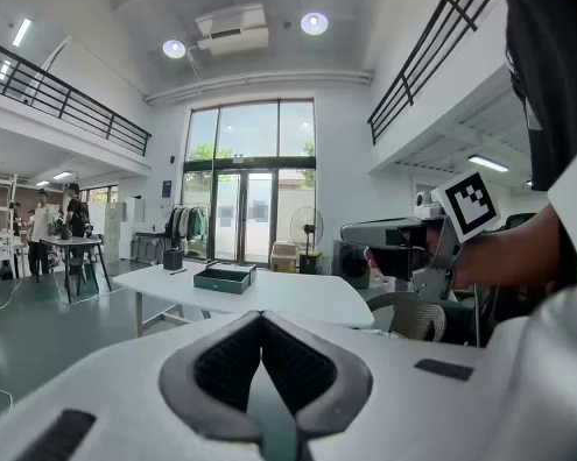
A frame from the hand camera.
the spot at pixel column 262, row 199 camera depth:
433 centimeters.
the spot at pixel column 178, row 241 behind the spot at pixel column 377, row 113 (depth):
56 centimeters.
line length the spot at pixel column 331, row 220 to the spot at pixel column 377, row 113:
279 centimeters.
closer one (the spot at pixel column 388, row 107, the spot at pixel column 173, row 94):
The spot at pixel column 388, row 107.
